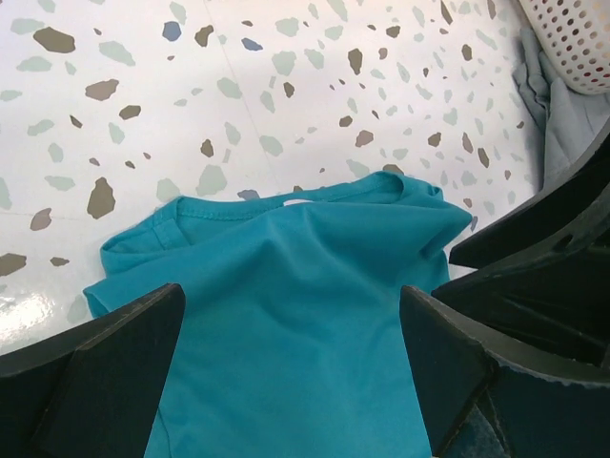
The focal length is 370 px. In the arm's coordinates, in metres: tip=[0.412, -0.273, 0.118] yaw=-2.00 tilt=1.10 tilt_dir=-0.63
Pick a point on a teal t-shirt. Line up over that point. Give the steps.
Teal t-shirt: at (291, 362)
Spot straight below the gripper: (245, 300)
Gap right in the image ≈ 0.032 m
Gap up in the image ≈ -0.037 m
Image right, in the arm's axes = (cos(yaw), sin(yaw)) = (cos(-2.00), sin(-2.00)) = (-0.416, -0.909)
Image up, in the arm's axes = (-sin(yaw), cos(yaw)) = (0.909, -0.416)
Move = gap right × image right + gap up × image up = 0.032 × (-0.416, -0.909) + (-0.037) × (0.909, -0.416) = (-0.047, -0.014) m
Target = tip + move = (0.412, -0.273) + (-0.047, -0.014) = (0.365, -0.287) m
Length of the move = √((-0.047)² + (-0.014)²) = 0.049 m
Lined up already (within 0.02 m)? 0.049 ≥ 0.02, so no
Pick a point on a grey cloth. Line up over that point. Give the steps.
Grey cloth: at (568, 116)
Spot straight below the gripper: (245, 300)
Gap right in the image ≈ 0.316 m
Gap up in the image ≈ 0.185 m
Image right, in the arm's axes = (cos(yaw), sin(yaw)) = (cos(-2.00), sin(-2.00)) = (-0.416, -0.909)
Image up, in the arm's axes = (-sin(yaw), cos(yaw)) = (0.909, -0.416)
Move = gap right × image right + gap up × image up = 0.316 × (-0.416, -0.909) + 0.185 × (0.909, -0.416) = (0.037, -0.364) m
Target = tip + move = (0.412, -0.273) + (0.037, -0.364) = (0.449, -0.637) m
Length of the move = √(0.037² + (-0.364)²) = 0.366 m
Lined up already (within 0.02 m)? 0.366 ≥ 0.02, so no
